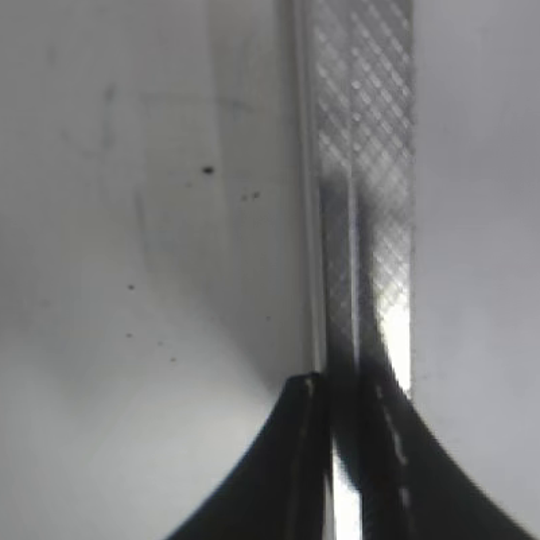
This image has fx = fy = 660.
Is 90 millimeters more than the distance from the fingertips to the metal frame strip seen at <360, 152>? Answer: Yes.
